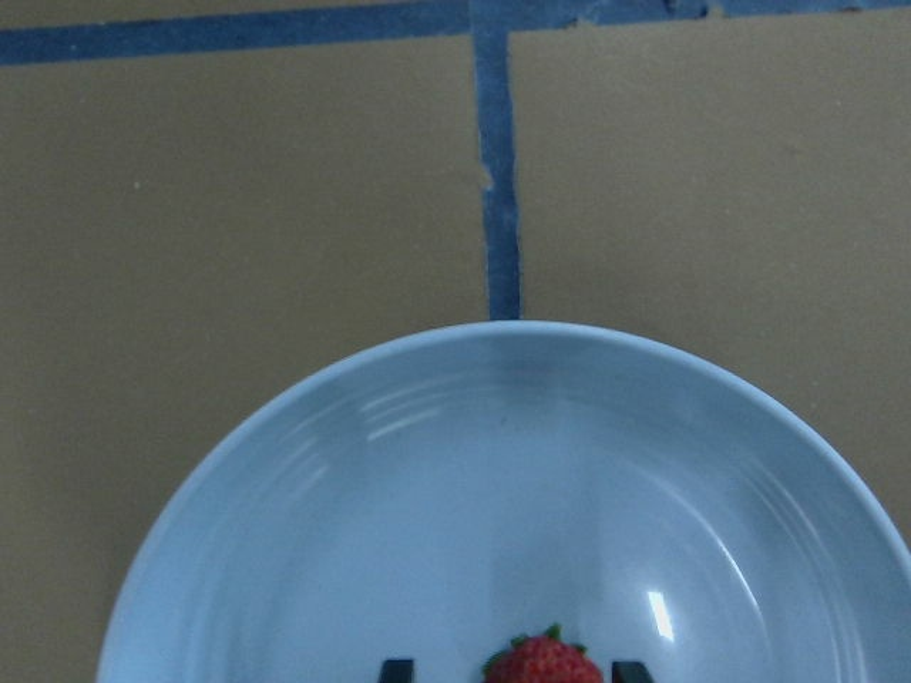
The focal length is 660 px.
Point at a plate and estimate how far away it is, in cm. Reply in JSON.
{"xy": [463, 487], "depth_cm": 17.2}
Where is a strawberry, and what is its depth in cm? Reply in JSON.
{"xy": [543, 658], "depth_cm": 16.8}
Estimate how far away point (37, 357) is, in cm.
17.7
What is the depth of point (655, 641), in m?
0.17
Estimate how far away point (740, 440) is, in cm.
15.9
